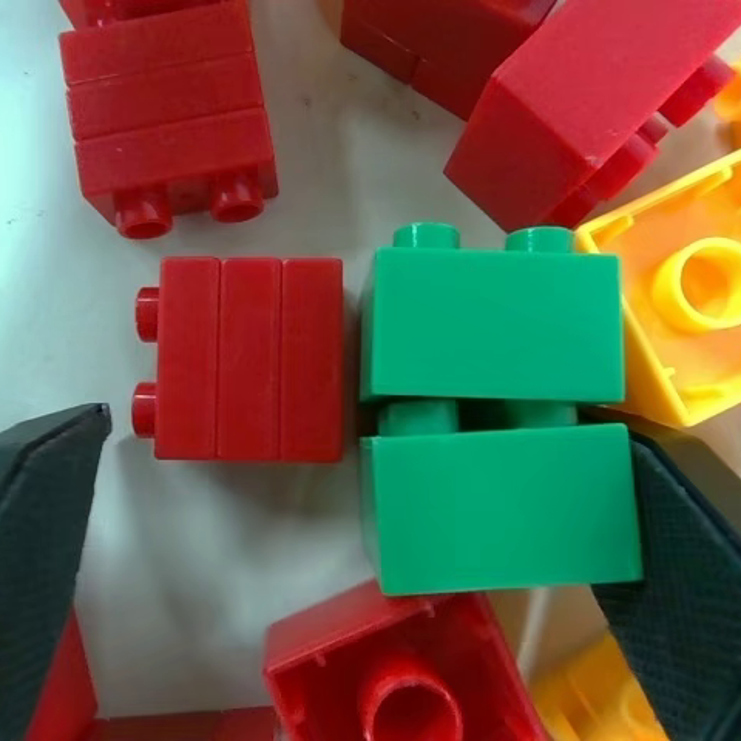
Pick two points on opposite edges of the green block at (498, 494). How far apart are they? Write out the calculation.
True span: about 1.9 cm
Opposite edges: (495, 432), (504, 587)
Apparent span = sqrt((504 - 495)^2 + (587 - 432)^2) = 155 px
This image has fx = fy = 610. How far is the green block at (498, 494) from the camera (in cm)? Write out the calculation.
Depth = focal length * true span / apparent span = 610 * 1.9 / 155 = 7.5 cm
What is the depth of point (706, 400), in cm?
8.3
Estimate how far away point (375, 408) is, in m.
0.094
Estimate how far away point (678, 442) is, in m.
0.075
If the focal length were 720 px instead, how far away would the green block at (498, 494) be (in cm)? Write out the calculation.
Depth = focal length * true span / apparent span = 720 * 1.9 / 155 = 8.8 cm
